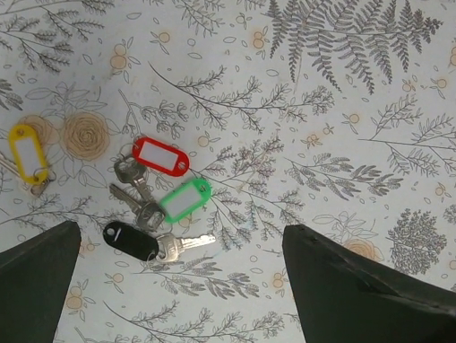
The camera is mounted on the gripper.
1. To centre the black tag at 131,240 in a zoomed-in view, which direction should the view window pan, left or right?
Left
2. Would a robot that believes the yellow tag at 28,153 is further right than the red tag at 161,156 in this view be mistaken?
Yes
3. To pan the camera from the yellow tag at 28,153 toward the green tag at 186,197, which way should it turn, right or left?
Right
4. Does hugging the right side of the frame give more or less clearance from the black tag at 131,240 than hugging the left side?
More
